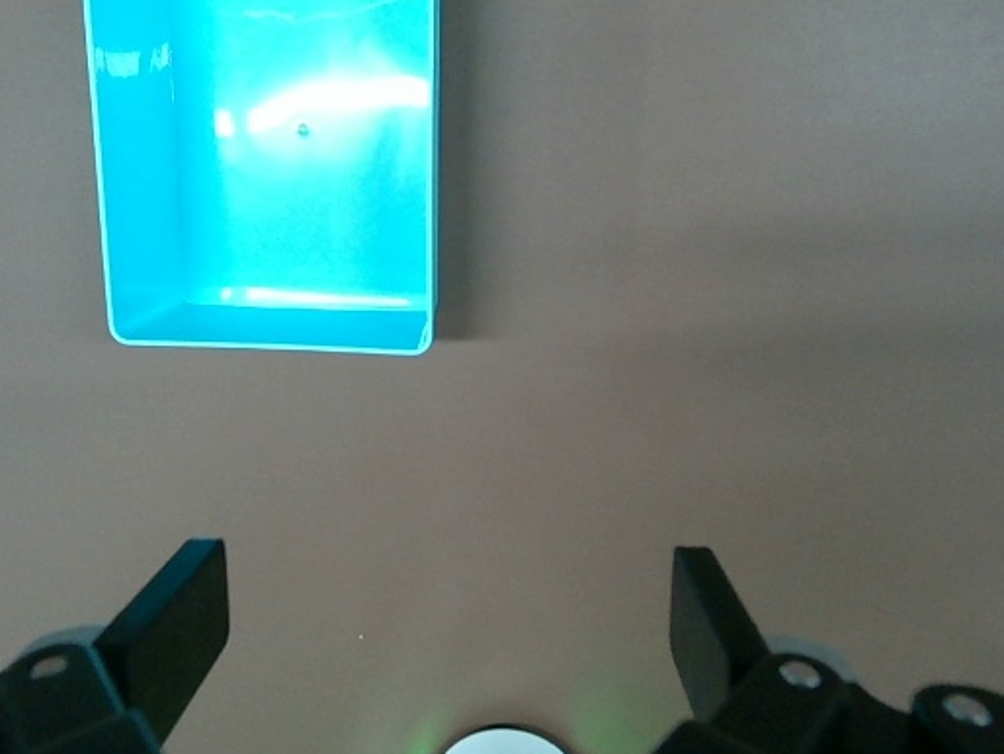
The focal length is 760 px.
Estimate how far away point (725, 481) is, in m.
0.658
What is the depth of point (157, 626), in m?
0.121
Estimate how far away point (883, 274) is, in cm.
61.9
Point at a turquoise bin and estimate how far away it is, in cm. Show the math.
Location: (260, 6)
Edges: (92, 114), (434, 114)
Apparent span = 434 - 92 = 342 px
Physical span ≈ 25.1 cm
Distance = focal length * physical span / apparent span = 760 * 25.1 / 342 = 55.8 cm
